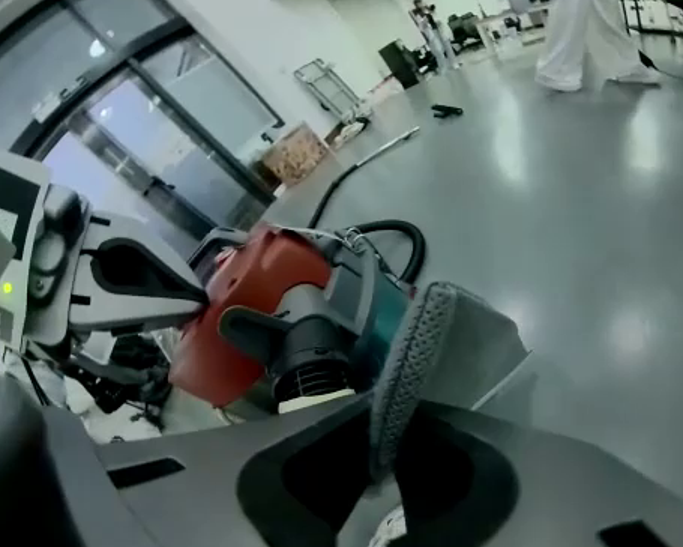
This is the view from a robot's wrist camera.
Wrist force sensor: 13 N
The point at (174, 214) is how far from the camera? 7.4 ft.
Tell me the distance between the black hose at pixel (419, 248) and the point at (339, 80). 11.7 ft.
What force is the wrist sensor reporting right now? 13 N
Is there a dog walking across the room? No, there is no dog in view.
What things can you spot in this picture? I can see a red and teal machine with a black hose, grey gripper parts, glass doors, a cart by the wall, a cardboard-coloured box, and people in the background on a shiny grey floor.
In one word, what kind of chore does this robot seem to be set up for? Cleaning
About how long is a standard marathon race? A standard marathon is about 42.2 kilometres, or 26.2 miles, long.
